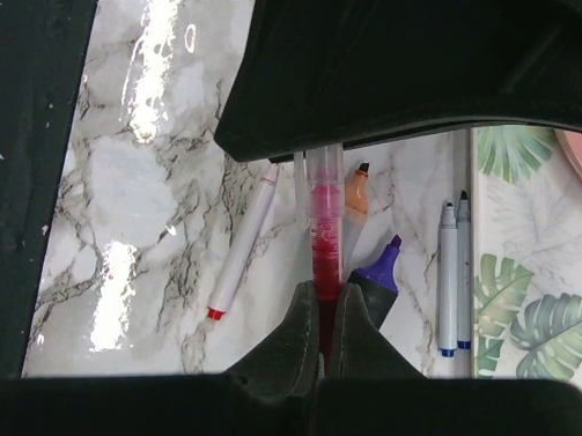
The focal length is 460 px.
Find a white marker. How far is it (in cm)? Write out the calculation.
Pixel: (448, 231)
Edges: (447, 204), (447, 356)
Size in pixels = 356 - 204 = 152 px
True size ~ 8.4 cm
Depth = focal length * true size / size in pixels = 460 * 8.4 / 152 = 25.4 cm
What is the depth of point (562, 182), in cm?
26.3
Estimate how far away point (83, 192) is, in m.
0.211
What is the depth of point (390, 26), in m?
0.094
